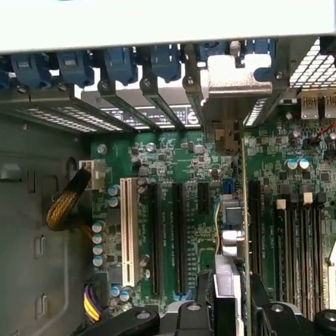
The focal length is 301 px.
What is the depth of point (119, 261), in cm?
25.0
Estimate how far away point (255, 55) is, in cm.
12.3
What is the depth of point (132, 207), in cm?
23.9
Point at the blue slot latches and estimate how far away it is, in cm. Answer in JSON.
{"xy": [77, 69], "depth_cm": 12.9}
